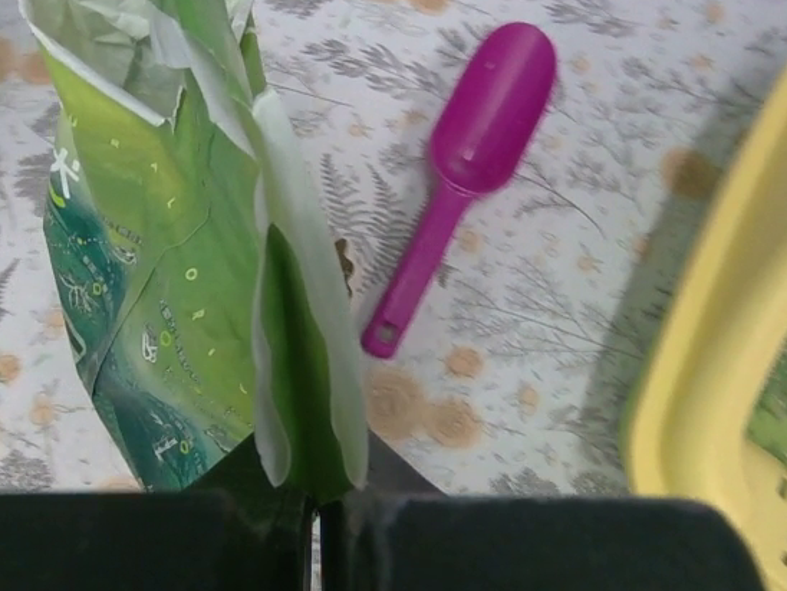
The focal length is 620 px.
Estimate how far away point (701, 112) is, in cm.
43.8
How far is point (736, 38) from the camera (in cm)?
45.4
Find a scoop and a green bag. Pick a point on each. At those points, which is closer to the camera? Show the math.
Scoop: pixel (500, 95), depth ≈ 37.8 cm
Green bag: pixel (124, 19), depth ≈ 17.6 cm
Comparison: 17.6 < 37.8
Closer to the camera: green bag
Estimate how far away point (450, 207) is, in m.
0.372
